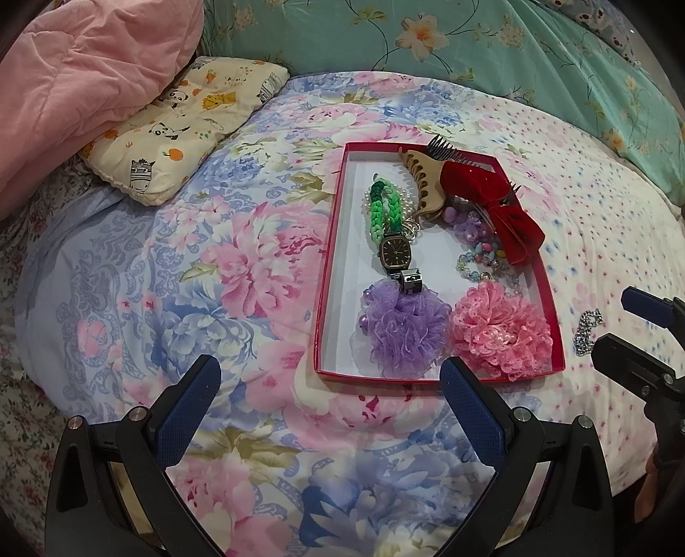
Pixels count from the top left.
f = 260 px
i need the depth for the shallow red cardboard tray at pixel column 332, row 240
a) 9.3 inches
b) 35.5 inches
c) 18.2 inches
a
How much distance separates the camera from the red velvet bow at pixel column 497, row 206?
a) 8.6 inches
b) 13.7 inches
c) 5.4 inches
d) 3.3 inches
a
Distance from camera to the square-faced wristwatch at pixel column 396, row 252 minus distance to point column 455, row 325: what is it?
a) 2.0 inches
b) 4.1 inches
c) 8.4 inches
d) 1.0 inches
a
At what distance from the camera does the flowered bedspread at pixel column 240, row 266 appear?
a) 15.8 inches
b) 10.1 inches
b
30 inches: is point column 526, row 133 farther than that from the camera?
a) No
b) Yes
a
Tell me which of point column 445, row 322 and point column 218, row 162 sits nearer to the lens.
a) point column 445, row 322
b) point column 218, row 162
a
